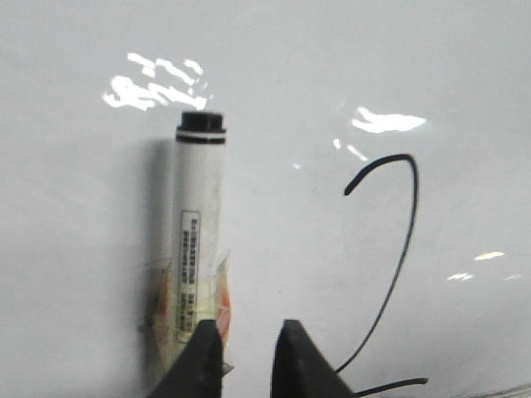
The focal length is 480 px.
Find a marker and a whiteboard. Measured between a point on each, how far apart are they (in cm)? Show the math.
Marker: at (199, 148), depth: about 14.6 cm
Whiteboard: at (52, 222), depth: about 15.5 cm
Offset across the image: about 5.2 cm
Depth offset = 15.5 - 14.6 = 0.9 cm
Straight-line distance = sqrt(offset across the image^2 + depth offset^2) = sqrt(5.2^2 + 0.9^2) = 5.3 cm
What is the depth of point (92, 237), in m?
0.162
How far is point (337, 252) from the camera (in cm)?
21.1
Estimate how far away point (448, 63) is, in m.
0.207
